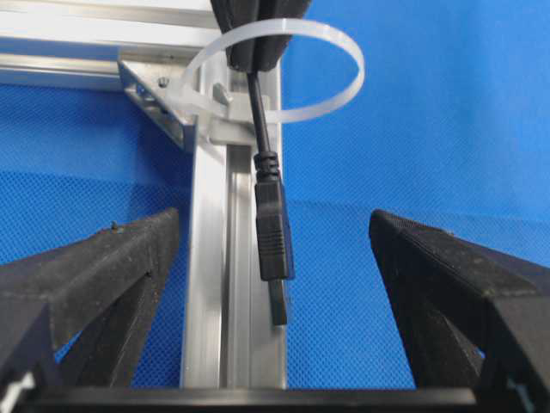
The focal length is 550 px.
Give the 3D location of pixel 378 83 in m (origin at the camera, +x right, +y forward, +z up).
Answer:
(0.049, 0.238, 0.052)

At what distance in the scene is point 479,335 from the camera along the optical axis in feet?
0.288

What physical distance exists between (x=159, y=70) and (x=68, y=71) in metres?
0.037

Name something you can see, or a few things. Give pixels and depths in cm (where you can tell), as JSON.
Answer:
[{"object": "wire", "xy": [255, 100]}, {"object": "plug", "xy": [273, 231], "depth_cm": 14.7}]

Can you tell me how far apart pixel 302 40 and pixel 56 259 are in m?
0.175

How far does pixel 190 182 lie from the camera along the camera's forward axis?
0.666ft

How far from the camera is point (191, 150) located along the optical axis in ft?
0.654

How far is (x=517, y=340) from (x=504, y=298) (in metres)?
0.011

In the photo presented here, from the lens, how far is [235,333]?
158 mm

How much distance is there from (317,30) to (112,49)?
0.283ft

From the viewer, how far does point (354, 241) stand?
0.203 metres

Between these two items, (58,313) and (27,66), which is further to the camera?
(27,66)

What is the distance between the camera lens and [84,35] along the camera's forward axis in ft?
0.629

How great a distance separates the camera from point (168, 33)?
0.198 metres

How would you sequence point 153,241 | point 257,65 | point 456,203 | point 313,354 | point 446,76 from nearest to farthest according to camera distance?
point 153,241, point 257,65, point 313,354, point 456,203, point 446,76

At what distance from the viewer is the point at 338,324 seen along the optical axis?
0.618 ft

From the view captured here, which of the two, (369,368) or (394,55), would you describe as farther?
(394,55)

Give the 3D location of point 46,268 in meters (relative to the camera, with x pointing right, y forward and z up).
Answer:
(-0.037, 0.093, -0.011)
